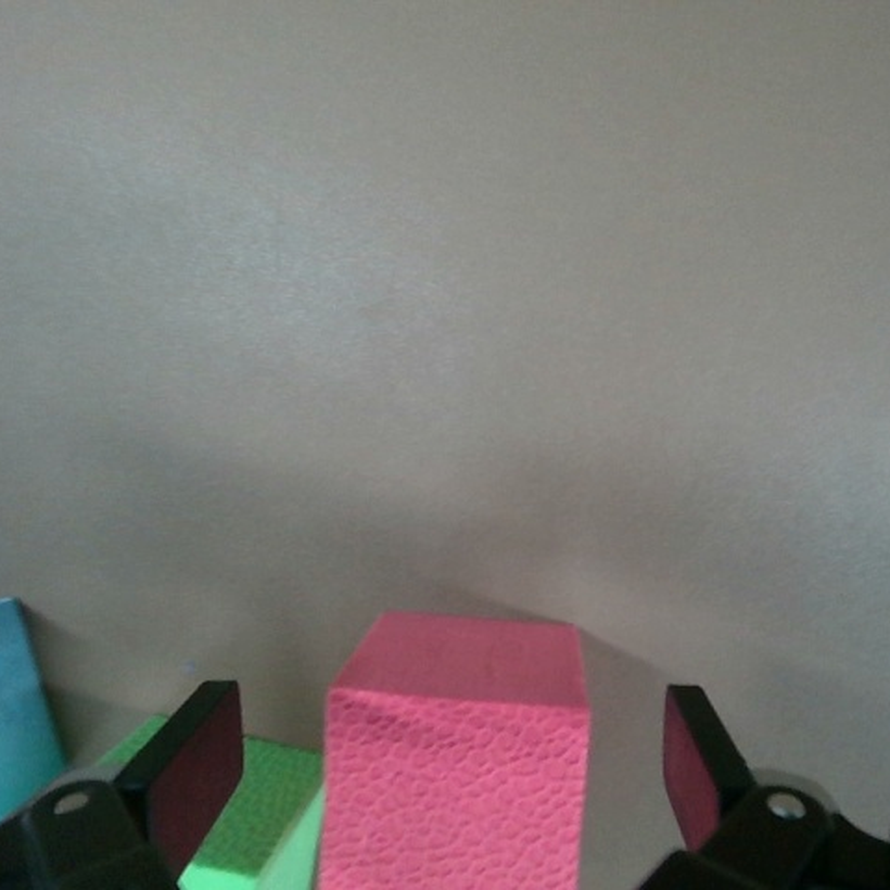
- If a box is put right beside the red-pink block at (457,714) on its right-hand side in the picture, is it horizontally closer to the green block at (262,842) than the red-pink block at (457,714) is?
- No.
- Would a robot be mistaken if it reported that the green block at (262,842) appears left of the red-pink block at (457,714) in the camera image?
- No.
